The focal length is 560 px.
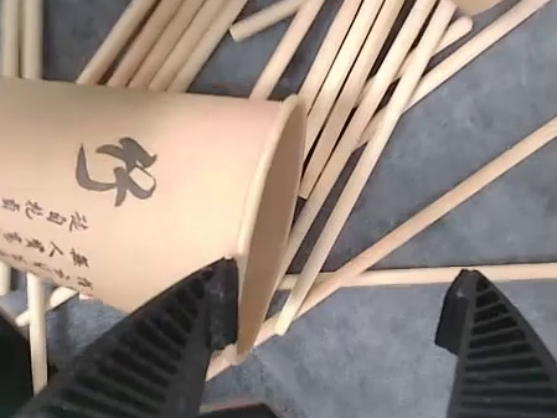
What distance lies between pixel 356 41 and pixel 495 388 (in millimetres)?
131

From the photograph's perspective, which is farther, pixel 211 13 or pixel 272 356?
pixel 272 356

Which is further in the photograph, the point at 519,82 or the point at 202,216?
the point at 519,82

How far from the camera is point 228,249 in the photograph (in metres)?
0.14

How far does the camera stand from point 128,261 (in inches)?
5.90

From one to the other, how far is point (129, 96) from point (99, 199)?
3.2cm

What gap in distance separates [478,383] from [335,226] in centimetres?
11.5

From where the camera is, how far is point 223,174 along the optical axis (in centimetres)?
13.7

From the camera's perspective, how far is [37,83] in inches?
7.02

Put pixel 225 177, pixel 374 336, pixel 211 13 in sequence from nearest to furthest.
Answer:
1. pixel 225 177
2. pixel 211 13
3. pixel 374 336

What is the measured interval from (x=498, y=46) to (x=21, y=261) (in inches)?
6.70

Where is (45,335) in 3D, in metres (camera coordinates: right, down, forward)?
(-0.089, 0.048, 0.217)

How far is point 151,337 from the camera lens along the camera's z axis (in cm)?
10.4

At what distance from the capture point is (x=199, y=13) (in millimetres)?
187

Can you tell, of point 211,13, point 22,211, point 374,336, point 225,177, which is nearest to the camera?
point 225,177

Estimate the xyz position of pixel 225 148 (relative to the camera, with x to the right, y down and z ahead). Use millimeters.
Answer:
(-13, -15, 139)

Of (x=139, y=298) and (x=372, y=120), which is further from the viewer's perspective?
(x=372, y=120)

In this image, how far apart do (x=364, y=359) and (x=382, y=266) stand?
0.04 metres

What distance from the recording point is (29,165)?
15.7 cm

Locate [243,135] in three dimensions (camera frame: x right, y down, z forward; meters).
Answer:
(-0.009, -0.018, 0.139)

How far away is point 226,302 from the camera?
0.12 meters

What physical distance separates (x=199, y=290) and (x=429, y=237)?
0.369 ft

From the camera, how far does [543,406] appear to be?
8.7 centimetres
